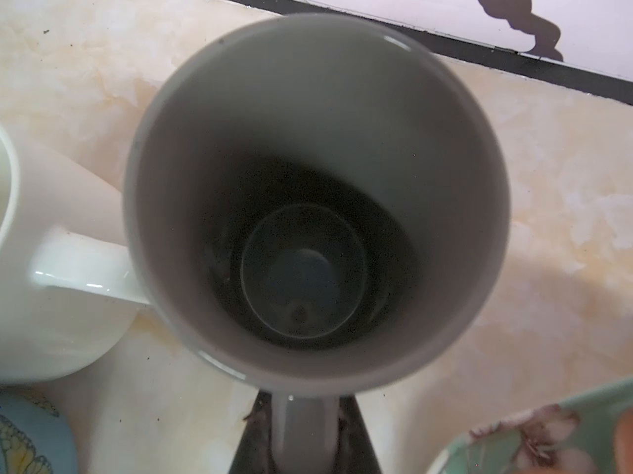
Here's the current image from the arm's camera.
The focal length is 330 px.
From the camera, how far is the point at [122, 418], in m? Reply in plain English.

Around 0.156 m.

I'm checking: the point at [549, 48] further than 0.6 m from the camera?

no

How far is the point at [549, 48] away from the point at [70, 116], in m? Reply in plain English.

Straight line: 0.336 m.

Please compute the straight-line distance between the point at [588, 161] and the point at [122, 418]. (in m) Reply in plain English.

Roughly 0.284 m in a straight line.

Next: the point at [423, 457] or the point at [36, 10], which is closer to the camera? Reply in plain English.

The point at [423, 457], I think.

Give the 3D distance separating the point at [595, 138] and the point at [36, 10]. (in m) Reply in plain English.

Best guess: 0.398 m.

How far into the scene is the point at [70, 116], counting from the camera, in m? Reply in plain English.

I'd say 0.204 m.

